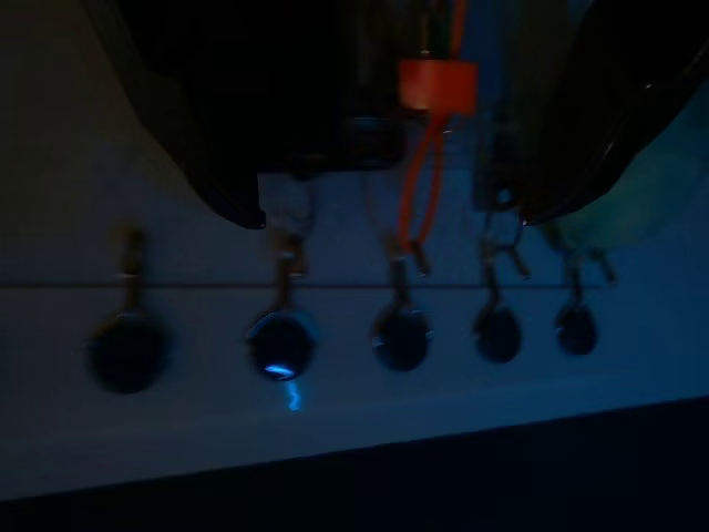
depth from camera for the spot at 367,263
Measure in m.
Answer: 0.145 m
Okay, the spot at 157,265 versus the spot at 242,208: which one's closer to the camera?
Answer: The spot at 242,208
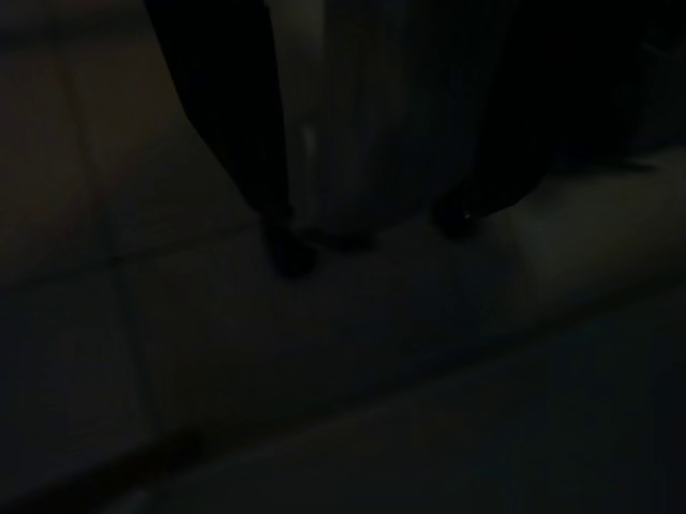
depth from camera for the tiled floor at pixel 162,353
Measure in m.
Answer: 0.084 m
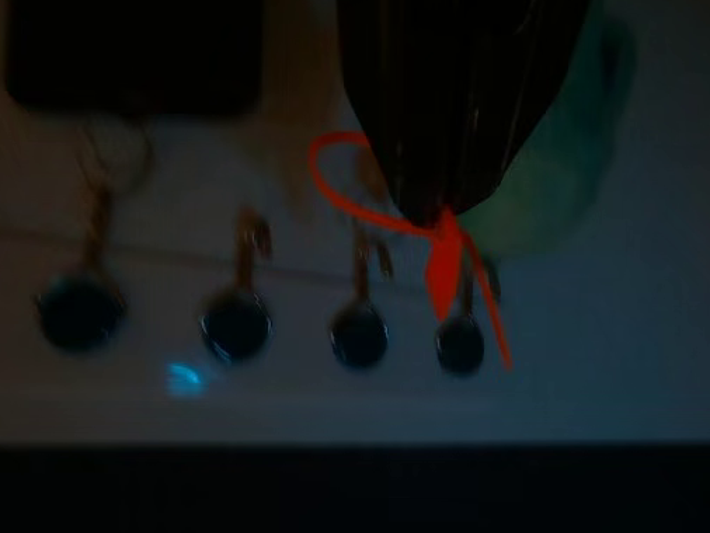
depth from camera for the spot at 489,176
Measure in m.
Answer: 0.084 m
